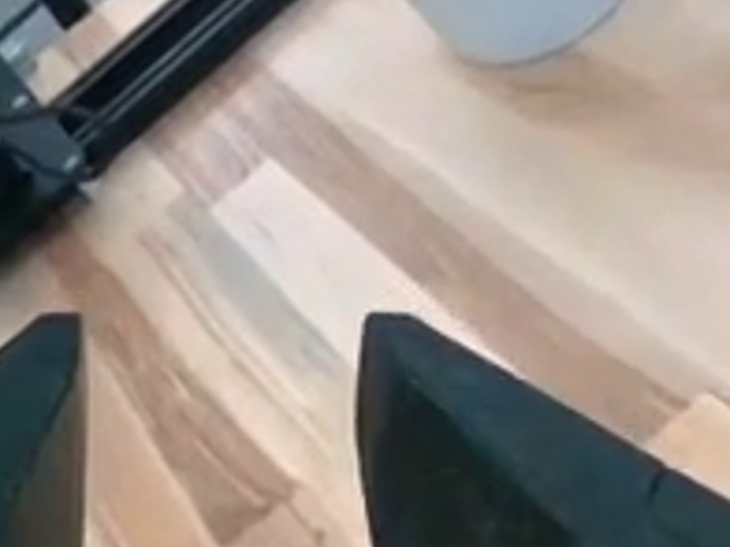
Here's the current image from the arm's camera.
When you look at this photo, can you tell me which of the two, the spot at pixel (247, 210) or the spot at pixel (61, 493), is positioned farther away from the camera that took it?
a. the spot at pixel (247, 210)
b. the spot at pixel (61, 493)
a.
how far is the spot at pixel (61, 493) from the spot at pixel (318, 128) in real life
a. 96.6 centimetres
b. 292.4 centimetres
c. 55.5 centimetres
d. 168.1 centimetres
c.
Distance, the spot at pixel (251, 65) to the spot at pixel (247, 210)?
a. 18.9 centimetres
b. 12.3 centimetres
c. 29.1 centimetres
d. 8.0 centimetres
b.
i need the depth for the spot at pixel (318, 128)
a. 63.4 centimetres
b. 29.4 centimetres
a.
